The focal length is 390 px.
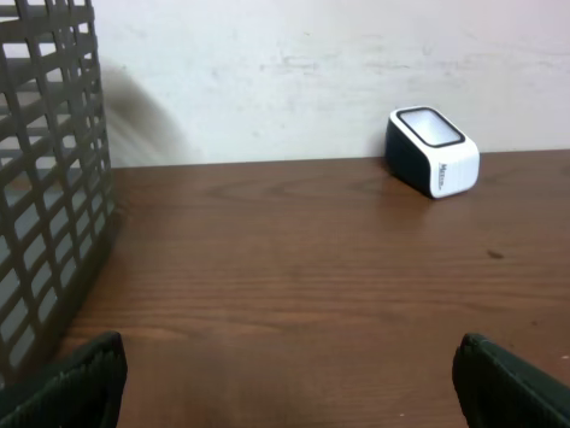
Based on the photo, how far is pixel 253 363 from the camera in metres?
0.29

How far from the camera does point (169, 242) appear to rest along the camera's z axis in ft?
1.41

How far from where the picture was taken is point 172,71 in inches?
21.46

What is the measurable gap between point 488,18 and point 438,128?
0.18 m

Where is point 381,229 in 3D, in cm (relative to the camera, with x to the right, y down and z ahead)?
(11.1, 1.8, 45.2)

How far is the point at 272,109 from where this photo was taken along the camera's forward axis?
58.5 cm

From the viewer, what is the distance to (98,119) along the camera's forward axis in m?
0.36

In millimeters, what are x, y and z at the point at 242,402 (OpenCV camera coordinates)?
(-29, 129, 267)

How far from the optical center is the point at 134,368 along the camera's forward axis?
0.29 m

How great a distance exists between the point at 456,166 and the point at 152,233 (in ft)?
1.26

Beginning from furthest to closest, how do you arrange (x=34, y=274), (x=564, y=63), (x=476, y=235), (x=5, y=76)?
(x=564, y=63) → (x=476, y=235) → (x=34, y=274) → (x=5, y=76)

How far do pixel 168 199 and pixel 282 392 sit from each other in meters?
0.32

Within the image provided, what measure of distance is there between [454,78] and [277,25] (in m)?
0.28

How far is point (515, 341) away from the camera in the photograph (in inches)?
12.19

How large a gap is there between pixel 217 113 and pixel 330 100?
170 millimetres

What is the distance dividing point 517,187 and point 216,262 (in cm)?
42.9

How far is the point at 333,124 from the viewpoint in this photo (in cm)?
60.6

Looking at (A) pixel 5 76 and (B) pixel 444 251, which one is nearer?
(A) pixel 5 76

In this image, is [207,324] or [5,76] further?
[207,324]

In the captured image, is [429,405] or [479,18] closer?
[429,405]

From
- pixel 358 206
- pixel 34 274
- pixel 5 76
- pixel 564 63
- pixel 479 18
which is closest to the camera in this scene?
pixel 5 76

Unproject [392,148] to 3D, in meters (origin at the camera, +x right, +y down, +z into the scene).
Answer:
(0.153, -0.093, 0.557)

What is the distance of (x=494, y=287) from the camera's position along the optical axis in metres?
0.36
